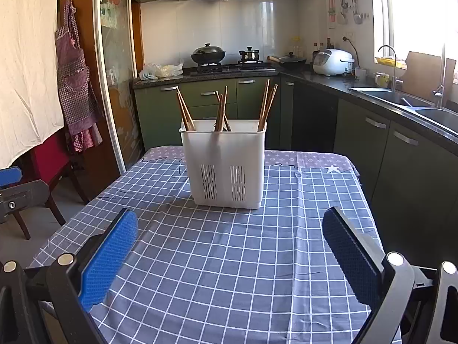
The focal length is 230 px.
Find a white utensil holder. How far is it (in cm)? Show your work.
Pixel: (223, 162)
Opposite edges: (186, 164), (263, 164)
Size in the image = 263 − 186 = 77 px
Physical size ≈ 13.5 cm
Depth = focal length × physical size ÷ size in the image = 230 × 13.5 ÷ 77 = 40.3 cm
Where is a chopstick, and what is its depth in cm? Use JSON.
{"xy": [262, 122], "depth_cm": 38.2}
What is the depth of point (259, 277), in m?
0.280
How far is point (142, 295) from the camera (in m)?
0.251
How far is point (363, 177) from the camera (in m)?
0.950
